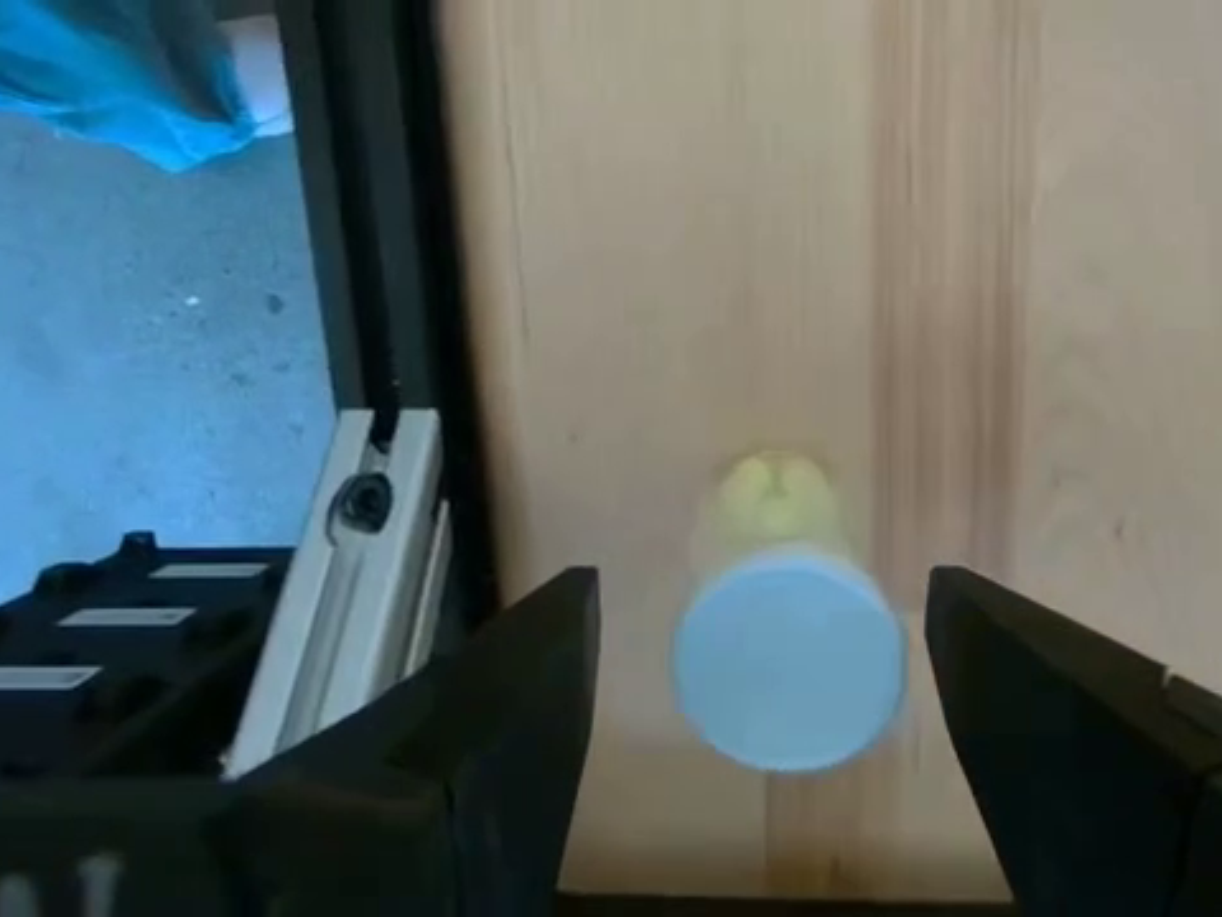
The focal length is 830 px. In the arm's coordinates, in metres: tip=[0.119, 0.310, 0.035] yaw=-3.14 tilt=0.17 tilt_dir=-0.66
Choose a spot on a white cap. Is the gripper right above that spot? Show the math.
White cap: pixel (787, 653)
Spot straight below the gripper: (784, 585)
Error right in the image ≈ 0.001 m
Error up in the image ≈ 0.000 m
Image right, in the arm's axes = (cos(yaw), sin(yaw)) = (cos(-3.14), sin(-3.14)) = (-1.000, -0.002)
Image up, in the arm's axes = (-sin(yaw), cos(yaw)) = (0.002, -1.000)
Move = error right × image right + error up × image up = 0.001 × (-1.000, -0.002) + 0.000 × (0.002, -1.000) = (-0.001, 0.000) m
Target = tip + move = (0.119, 0.310) + (-0.001, 0.000) = (0.118, 0.310) m
Distance to move = √((-0.001)² + 0.000²) = 0.001 m
Lined up (within 0.02 m)? 0.001 < 0.02, so yes
